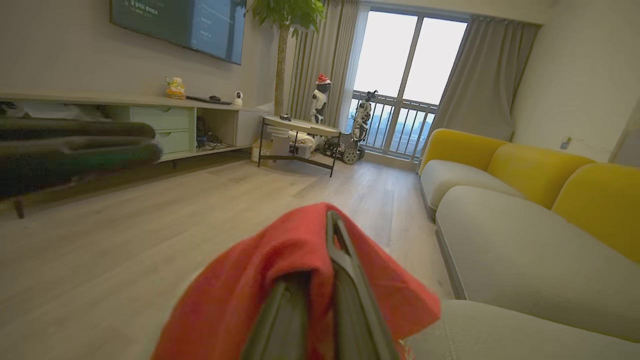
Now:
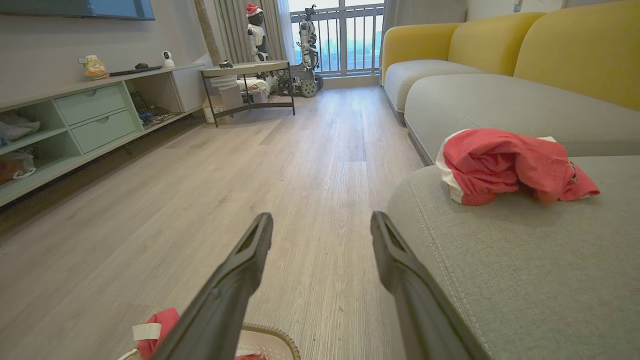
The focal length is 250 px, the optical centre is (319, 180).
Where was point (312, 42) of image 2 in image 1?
[365, 119]
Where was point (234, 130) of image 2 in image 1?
[270, 175]
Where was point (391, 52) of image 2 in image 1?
[434, 149]
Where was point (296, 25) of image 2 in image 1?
[355, 101]
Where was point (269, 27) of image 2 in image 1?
[331, 97]
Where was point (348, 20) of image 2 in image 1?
[402, 109]
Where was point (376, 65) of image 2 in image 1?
[417, 154]
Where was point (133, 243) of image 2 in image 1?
[145, 260]
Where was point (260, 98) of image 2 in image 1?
[304, 153]
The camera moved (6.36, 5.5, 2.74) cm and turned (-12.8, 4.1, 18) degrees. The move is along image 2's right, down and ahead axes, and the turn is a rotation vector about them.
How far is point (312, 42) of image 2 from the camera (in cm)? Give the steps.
Same point in image 1: (365, 119)
Lens distortion: small
With the camera's turn undone = (365, 119) rotated by (12.8, -4.1, -18) degrees = (318, 47)
Disparity in x = 318 − 312 = 6 px, too small to triangulate
Depth by eye ≈ 305.2 cm
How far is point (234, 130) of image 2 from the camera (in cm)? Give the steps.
Same point in image 1: (270, 175)
Lens distortion: small
With the camera's turn undone = (270, 175) rotated by (12.8, -4.1, -18) degrees = (242, 137)
Disparity in x = 242 − 234 = 8 px, too small to triangulate
Depth by eye ≈ 211.0 cm
